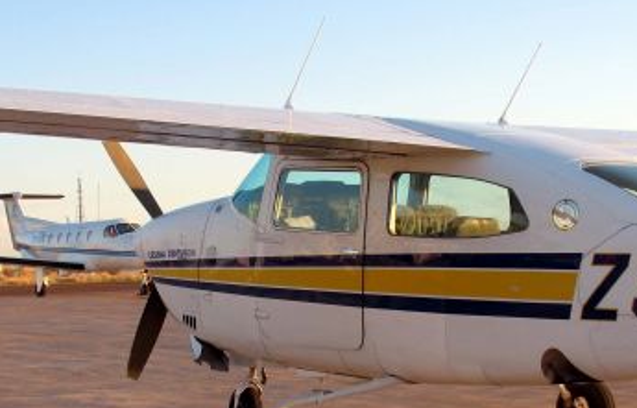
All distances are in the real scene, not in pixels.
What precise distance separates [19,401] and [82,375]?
98.2 inches

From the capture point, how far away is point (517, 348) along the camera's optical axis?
6726 millimetres

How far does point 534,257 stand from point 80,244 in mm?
38599

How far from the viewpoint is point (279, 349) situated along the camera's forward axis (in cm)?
805

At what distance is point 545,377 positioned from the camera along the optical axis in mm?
6692

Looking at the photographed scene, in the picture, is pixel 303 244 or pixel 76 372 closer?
pixel 303 244

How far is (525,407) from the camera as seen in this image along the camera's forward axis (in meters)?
11.0

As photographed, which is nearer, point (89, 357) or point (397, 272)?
point (397, 272)

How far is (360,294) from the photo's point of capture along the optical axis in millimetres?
7454

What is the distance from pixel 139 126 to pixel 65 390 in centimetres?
699

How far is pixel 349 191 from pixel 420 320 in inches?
42.2

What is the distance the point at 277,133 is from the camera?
7.02 m

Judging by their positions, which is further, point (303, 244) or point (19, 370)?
point (19, 370)

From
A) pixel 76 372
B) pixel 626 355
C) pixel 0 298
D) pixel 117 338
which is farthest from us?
pixel 0 298

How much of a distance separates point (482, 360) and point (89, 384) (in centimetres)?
778

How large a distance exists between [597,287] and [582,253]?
211mm

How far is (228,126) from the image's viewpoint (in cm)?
691

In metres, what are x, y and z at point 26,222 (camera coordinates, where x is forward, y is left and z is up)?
(50.84, 13.55, -0.85)

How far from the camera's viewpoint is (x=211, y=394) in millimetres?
12475

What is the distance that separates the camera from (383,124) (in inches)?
303

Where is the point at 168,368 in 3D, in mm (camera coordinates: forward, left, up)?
(15119, 2076, -2278)

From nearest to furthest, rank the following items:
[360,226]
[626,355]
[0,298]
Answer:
[626,355]
[360,226]
[0,298]

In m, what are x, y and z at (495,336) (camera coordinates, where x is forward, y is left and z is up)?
(6.82, -1.10, -0.83)
